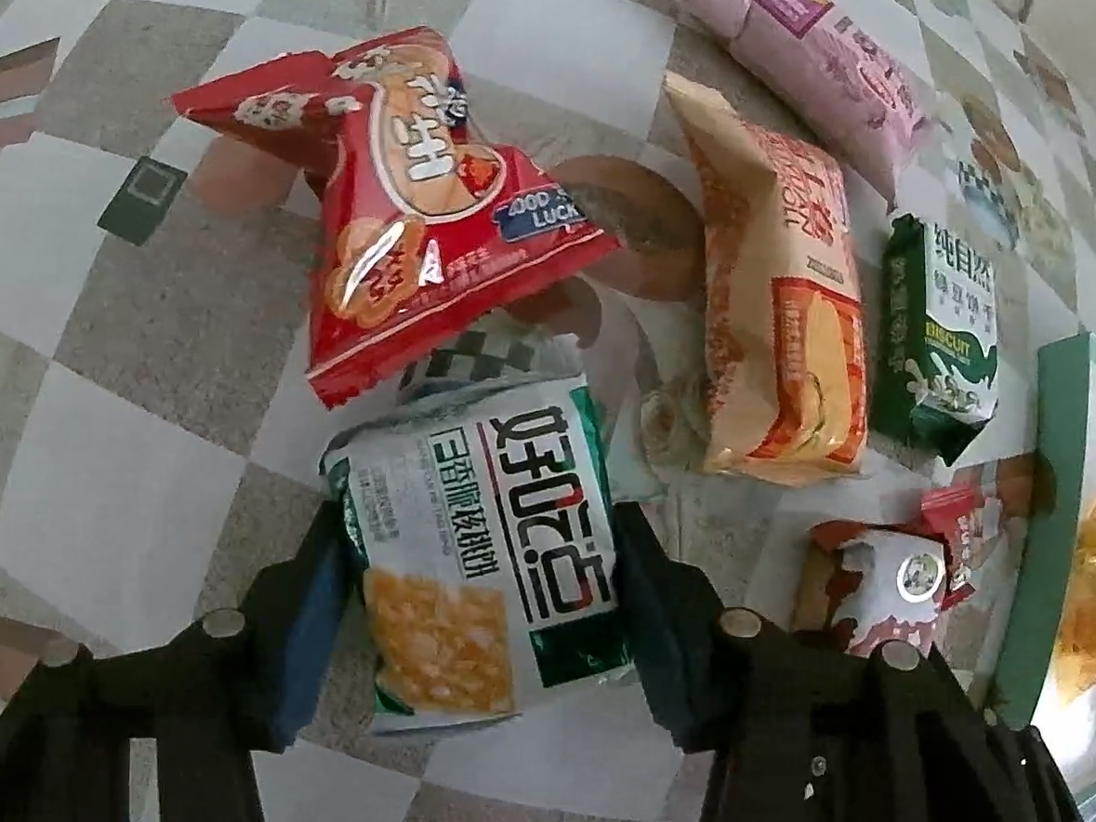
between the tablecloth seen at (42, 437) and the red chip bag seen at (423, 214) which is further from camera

the tablecloth

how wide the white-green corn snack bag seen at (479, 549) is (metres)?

About 0.049m.

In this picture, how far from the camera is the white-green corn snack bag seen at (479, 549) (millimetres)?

About 103mm.

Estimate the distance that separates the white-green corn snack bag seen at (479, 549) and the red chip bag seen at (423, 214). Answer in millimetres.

Roughly 62mm in a straight line.

